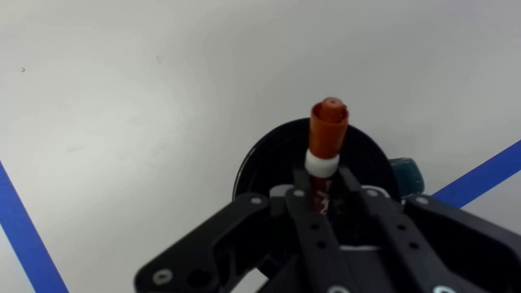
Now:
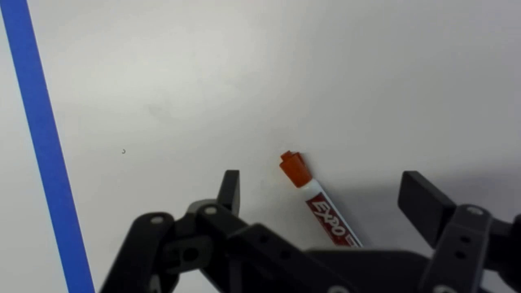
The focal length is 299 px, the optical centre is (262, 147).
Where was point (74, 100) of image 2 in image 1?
out of view
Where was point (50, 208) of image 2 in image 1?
out of view
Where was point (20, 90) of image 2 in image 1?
out of view
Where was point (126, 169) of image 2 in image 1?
[38, 83]
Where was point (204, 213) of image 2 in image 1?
on the gripper
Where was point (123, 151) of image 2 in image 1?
[32, 68]
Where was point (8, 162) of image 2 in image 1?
out of view
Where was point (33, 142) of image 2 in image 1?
out of view
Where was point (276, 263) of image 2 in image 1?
on the gripper
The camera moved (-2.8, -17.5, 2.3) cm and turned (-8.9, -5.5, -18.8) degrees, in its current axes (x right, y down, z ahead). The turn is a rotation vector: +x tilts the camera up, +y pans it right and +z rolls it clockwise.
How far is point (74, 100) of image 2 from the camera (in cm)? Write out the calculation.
Match in image 1: out of view, so can't triangulate
Depth ~ 24.3 cm
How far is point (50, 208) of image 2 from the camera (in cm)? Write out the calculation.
Match in image 1: out of view, so can't triangulate
Depth ~ 25.2 cm
